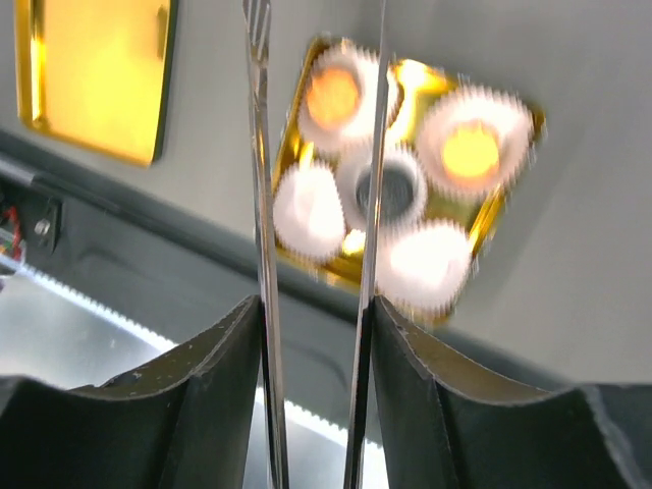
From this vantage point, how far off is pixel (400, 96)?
29.0 centimetres
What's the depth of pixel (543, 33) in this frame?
27.7 centimetres
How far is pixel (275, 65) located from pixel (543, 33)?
20.5 centimetres
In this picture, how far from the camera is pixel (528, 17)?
27.7 centimetres
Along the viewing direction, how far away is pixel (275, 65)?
33.8 centimetres
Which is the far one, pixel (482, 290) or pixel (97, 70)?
pixel (97, 70)
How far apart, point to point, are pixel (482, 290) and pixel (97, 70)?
42.0 centimetres
